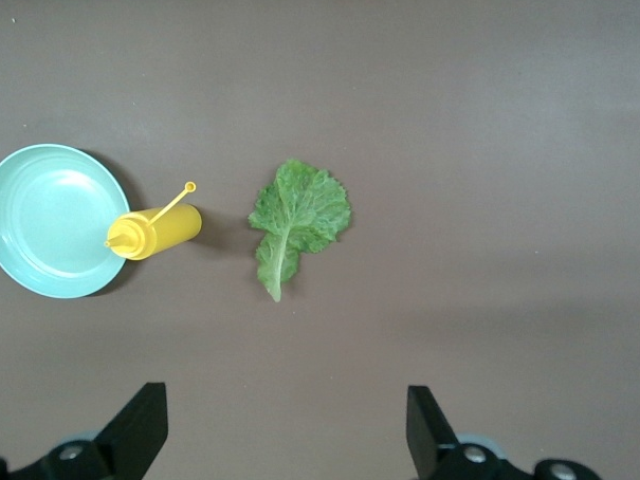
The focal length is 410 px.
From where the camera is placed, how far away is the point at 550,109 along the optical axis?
0.497 metres

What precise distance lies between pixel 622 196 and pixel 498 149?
0.546 ft

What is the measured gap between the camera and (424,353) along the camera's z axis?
1.803 feet

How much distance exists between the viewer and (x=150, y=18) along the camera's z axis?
19.70 inches

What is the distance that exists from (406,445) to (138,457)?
1.740 ft

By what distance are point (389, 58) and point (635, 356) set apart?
0.504 meters

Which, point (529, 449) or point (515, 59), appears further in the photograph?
point (529, 449)

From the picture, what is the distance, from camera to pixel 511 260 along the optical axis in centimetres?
52.6

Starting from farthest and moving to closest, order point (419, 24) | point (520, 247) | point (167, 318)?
point (167, 318), point (520, 247), point (419, 24)

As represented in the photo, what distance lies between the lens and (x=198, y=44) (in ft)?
1.649

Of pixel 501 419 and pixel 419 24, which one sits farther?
pixel 501 419

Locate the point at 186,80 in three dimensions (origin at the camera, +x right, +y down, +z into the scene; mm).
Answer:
(-166, -198, 509)

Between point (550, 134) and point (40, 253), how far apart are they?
675mm

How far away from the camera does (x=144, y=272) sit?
54.9cm

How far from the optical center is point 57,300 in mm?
560

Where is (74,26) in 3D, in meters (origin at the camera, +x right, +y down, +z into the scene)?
(-0.305, -0.265, 0.506)

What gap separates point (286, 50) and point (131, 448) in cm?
48.0

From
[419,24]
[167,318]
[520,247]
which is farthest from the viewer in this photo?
[167,318]

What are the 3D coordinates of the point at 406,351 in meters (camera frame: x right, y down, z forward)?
(0.117, 0.151, 0.550)

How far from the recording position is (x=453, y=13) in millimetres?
486

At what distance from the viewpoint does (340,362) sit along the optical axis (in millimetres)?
556

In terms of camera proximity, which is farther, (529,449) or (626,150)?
(529,449)

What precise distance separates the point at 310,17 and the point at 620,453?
70.9 cm
